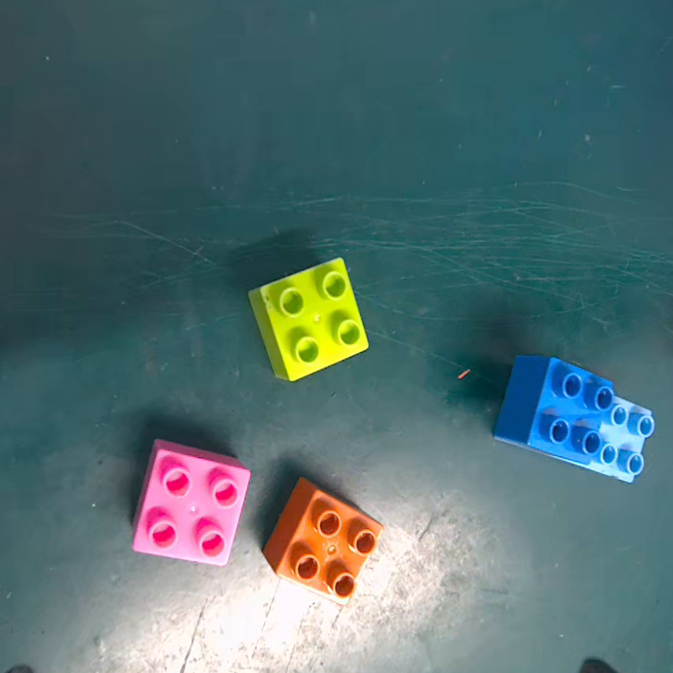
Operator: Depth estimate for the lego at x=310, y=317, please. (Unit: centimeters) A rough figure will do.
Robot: approx. 18 centimeters
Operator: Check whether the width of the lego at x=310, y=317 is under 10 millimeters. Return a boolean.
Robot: false
